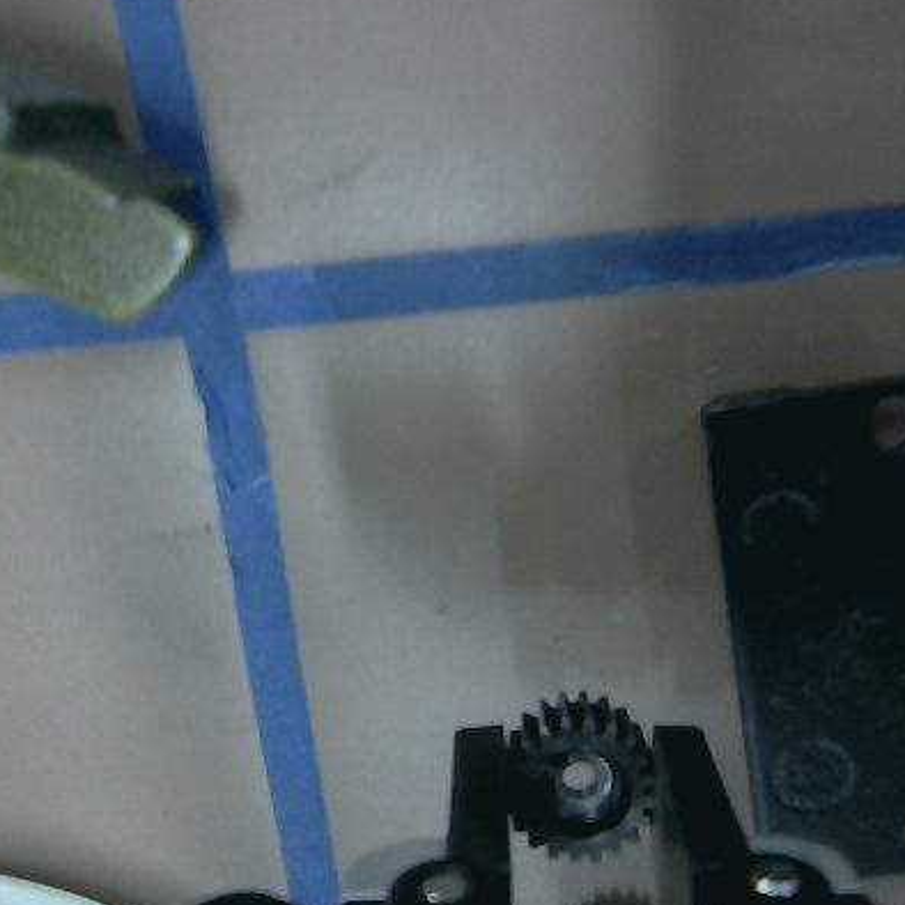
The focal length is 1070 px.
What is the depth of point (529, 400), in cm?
17.6
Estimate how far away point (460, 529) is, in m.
0.183
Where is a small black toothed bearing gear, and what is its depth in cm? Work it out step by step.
Position in the image: (584, 784)
Opposite edges: (511, 776), (653, 776)
Size in pixels = 653 - 511 = 142 px
Real size ≈ 1.9 cm
Depth = focal length · real size / size in pixels = 1070 · 1.9 / 142 = 14.3 cm
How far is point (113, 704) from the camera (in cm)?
19.6
